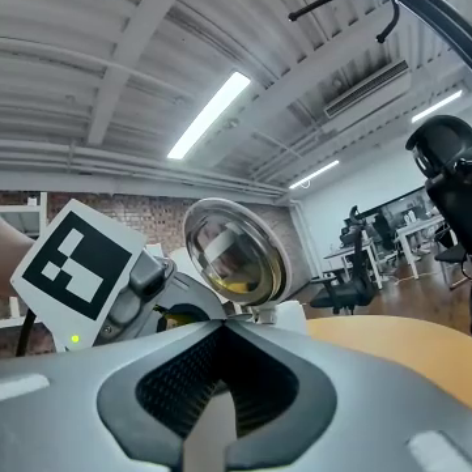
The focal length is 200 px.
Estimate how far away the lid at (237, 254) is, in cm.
19.4
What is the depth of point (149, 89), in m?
1.813
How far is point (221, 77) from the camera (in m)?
1.930
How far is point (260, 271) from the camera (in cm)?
17.3
